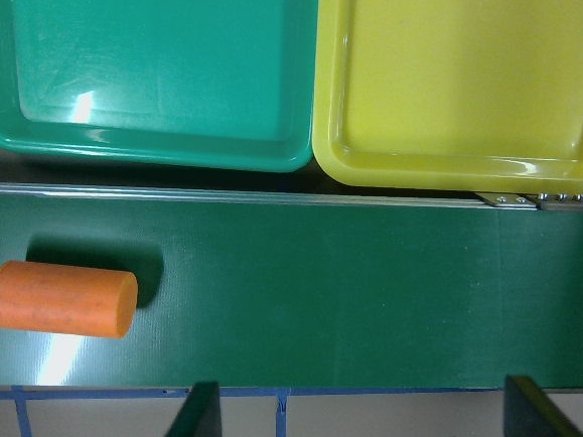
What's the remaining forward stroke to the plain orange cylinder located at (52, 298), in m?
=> ~0.138 m.
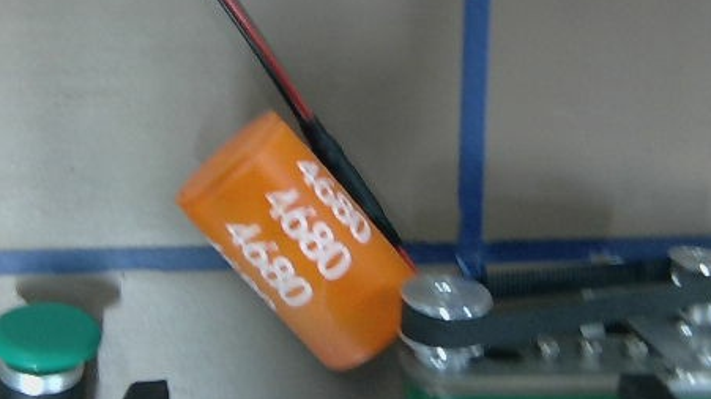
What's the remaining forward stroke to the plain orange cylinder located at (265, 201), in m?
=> ~0.074 m.
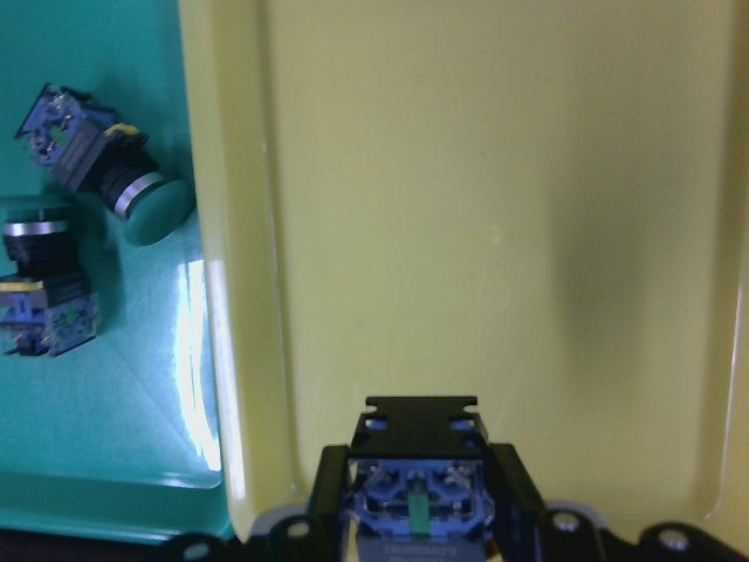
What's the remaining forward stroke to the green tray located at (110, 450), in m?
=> ~0.144 m.
